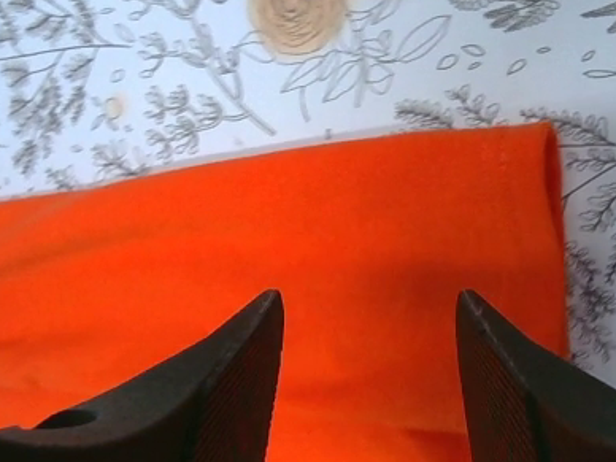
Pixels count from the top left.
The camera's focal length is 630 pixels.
Query: Am I right that point [551, 27] is closer to the camera than point [115, 327], or not? Yes or no?
Result: yes
Query: Is point [256, 240] or is point [42, 108] the farther one from the camera?
Result: point [42, 108]
Query: What's the depth of point [119, 75] in this frame? (in centimetres) Roughly is fine. Digits only.
Result: 26
Query: Can you see whether point [437, 440] or point [81, 75] is farther from the camera?
Result: point [81, 75]
Query: How far is point [115, 327] to point [81, 75]? (in centimetres) Roughly is fine. Digits only.
Result: 11
